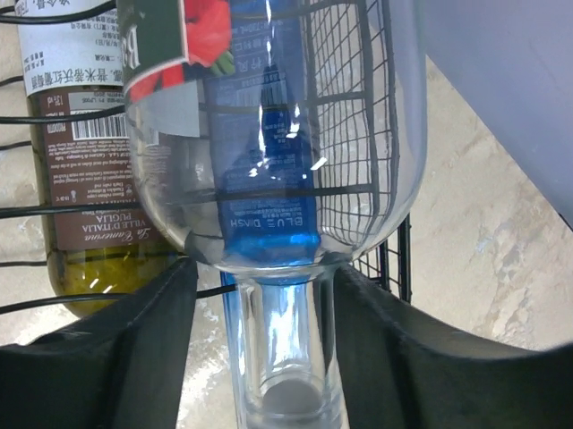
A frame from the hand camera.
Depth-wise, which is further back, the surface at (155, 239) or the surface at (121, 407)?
the surface at (155, 239)
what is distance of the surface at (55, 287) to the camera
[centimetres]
19.8cm
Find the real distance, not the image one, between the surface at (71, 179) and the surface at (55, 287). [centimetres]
6.0cm
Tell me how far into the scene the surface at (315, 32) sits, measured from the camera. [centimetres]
10.3cm
